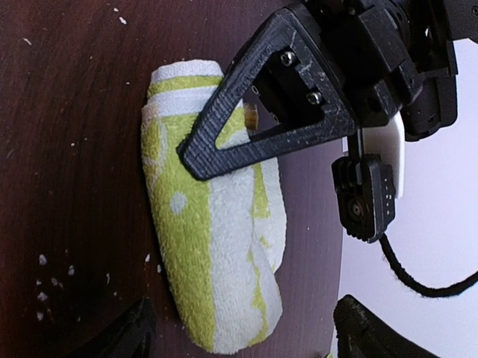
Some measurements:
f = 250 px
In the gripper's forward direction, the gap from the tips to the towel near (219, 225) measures 0.9 inches.
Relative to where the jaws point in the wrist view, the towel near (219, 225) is 1.1 inches up.
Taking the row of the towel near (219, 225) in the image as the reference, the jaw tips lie below it.
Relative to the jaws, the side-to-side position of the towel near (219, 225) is 0.4 inches left.
